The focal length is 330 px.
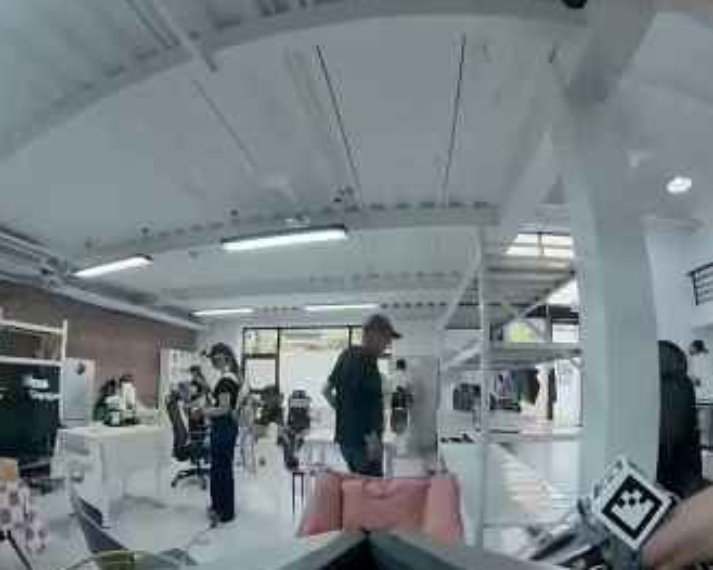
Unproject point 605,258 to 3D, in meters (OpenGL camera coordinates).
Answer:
(1.014, 0.155, -1.175)

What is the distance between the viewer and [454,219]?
3079mm

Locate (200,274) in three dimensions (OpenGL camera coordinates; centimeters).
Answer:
(-228.0, 22.6, -463.1)

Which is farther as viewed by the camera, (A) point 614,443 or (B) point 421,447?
(B) point 421,447

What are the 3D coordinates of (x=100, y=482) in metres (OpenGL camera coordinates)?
(-2.093, -1.446, -1.895)

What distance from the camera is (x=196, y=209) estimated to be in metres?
3.167

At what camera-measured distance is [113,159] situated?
7.541ft

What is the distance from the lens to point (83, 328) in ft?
13.267

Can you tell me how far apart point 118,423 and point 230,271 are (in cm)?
257.6

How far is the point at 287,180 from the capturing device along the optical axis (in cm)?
233.5

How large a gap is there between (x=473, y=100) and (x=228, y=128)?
1.583m

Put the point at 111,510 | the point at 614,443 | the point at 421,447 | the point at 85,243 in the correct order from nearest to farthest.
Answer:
the point at 614,443, the point at 111,510, the point at 85,243, the point at 421,447

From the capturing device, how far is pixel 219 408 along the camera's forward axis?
2604 millimetres

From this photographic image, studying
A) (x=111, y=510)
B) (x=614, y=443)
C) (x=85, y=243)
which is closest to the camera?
(x=614, y=443)

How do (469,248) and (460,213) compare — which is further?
(469,248)

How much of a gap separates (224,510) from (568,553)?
3056 millimetres

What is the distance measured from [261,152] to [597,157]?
214.9 centimetres

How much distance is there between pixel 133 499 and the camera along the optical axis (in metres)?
2.515

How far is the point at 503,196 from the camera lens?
9.040 feet

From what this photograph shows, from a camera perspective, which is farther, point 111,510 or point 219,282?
point 219,282

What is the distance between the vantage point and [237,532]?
83.19 inches

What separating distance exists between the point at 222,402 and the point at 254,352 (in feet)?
6.907

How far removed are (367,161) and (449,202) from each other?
3.100 feet
